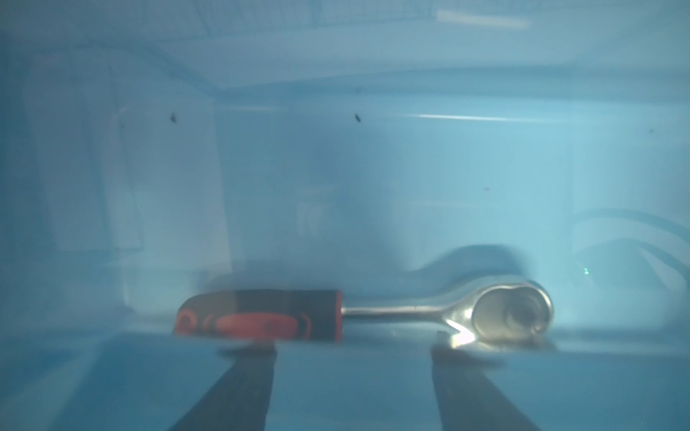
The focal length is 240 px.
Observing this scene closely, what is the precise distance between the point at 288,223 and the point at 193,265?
0.045m

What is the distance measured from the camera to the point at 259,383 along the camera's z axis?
0.081 meters

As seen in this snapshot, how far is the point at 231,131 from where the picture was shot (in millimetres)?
93

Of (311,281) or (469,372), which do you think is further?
(311,281)

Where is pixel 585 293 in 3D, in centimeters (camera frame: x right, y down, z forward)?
(9.6, 3.0, 9.6)

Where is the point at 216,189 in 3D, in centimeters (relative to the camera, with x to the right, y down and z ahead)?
(-5.2, -0.9, 9.7)

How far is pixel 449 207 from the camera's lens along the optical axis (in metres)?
0.094

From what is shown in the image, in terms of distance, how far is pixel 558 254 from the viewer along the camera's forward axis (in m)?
0.095

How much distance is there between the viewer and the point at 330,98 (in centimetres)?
8.8

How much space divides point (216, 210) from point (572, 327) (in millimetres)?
151

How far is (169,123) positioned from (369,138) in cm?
7.8

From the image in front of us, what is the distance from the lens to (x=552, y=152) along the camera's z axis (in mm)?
88

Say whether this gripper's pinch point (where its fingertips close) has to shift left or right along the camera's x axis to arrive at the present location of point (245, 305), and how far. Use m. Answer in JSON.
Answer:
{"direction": "left", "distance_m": 0.042}

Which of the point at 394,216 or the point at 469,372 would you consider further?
the point at 394,216

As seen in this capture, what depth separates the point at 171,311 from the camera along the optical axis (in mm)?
105

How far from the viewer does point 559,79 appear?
0.083 metres

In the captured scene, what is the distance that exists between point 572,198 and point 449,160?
0.049 metres

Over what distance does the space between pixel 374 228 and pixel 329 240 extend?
0.019m

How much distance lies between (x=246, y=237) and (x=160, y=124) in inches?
2.06

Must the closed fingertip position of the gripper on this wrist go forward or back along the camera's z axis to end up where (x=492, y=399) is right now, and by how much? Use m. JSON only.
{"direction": "back", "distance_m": 0.032}

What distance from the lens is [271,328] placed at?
97 millimetres

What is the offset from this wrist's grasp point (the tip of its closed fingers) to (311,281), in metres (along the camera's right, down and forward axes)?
(-0.015, -0.024, 0.004)

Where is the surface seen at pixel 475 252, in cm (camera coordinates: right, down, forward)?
(5.1, 1.5, 9.5)

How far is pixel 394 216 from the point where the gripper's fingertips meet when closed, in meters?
0.053
